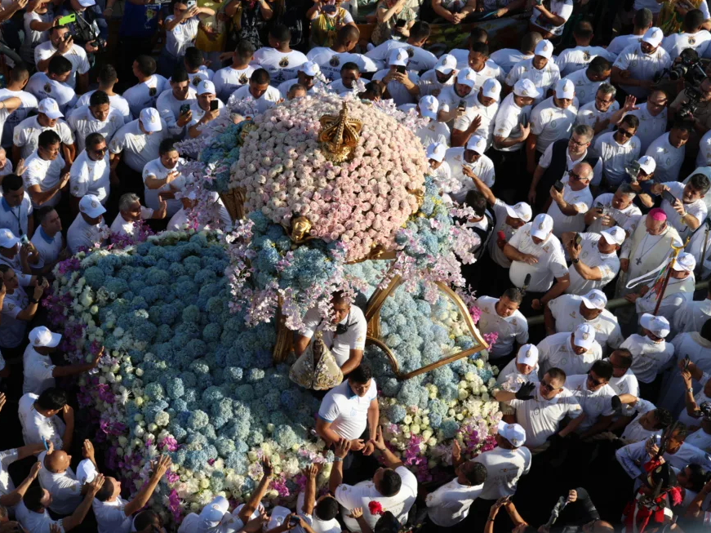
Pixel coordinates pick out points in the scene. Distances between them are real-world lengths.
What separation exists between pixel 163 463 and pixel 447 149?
5.45 meters

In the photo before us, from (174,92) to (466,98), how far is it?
3.71 m

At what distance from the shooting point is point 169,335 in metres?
11.3

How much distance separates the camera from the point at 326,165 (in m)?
10.1

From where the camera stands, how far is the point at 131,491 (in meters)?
10.5

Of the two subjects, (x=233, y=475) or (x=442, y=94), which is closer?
(x=233, y=475)

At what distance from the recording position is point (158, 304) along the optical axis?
38.0 feet

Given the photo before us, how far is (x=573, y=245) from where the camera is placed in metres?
12.4

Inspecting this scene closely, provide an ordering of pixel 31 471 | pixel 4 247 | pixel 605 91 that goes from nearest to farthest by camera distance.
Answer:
pixel 31 471 → pixel 4 247 → pixel 605 91

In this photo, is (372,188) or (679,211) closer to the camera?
(372,188)

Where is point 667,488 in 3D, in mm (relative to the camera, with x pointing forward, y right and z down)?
(9870, 2782, 1981)

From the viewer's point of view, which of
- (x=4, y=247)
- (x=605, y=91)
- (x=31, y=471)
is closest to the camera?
(x=31, y=471)

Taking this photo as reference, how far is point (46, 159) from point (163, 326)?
2857mm

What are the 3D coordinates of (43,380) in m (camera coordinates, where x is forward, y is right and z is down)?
(11.03, -3.14, 1.15)

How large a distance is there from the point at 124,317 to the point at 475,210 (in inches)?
158

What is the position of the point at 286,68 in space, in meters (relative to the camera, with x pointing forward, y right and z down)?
(14.51, -0.90, -2.61)

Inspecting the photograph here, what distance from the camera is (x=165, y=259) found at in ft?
39.7

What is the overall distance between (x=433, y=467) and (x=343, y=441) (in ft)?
3.94

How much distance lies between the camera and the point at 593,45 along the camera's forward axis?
16.9 m

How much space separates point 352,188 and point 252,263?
44.7 inches

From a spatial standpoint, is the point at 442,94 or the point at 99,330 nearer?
the point at 99,330

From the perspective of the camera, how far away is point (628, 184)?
42.1 ft

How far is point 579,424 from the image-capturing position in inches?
442
